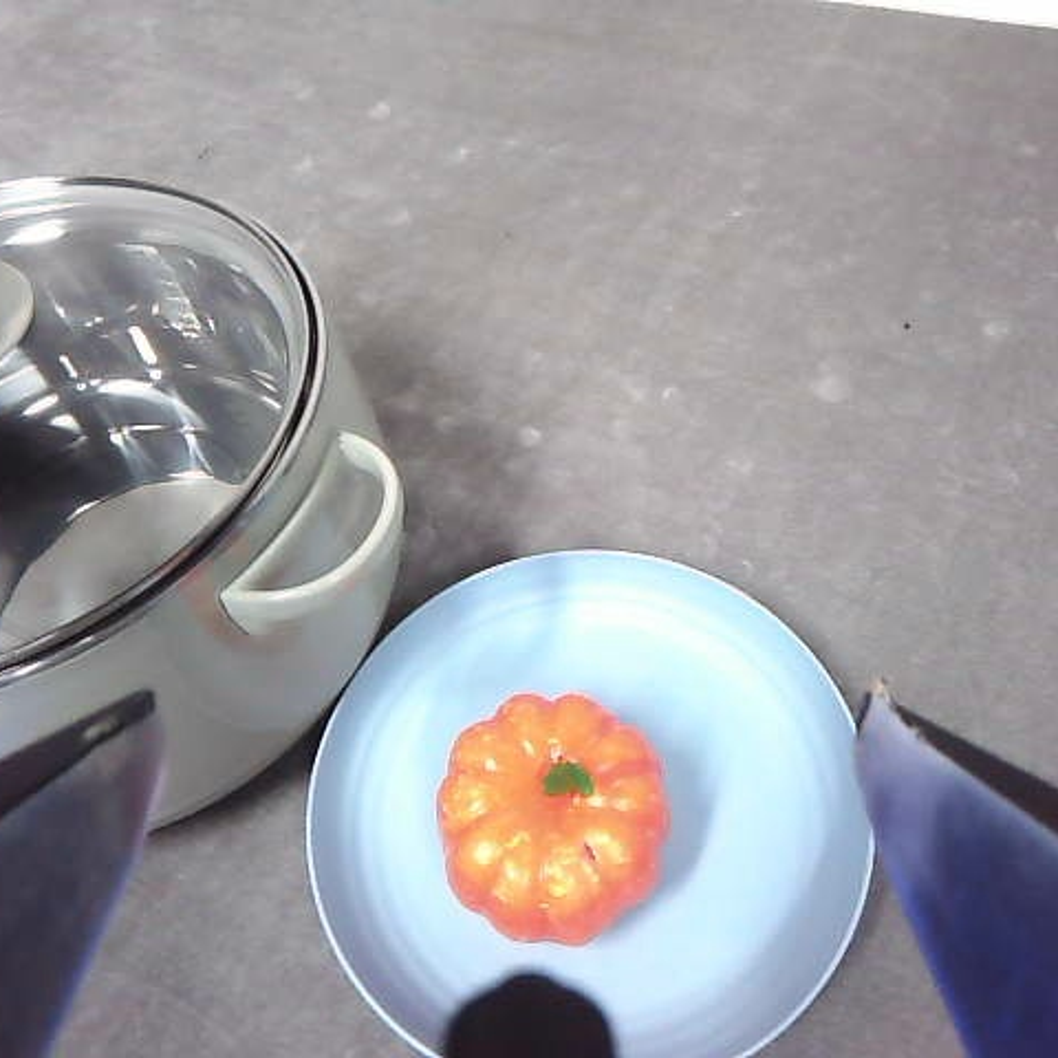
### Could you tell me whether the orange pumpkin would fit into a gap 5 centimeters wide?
No

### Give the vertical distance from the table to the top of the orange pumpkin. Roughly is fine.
6 centimeters

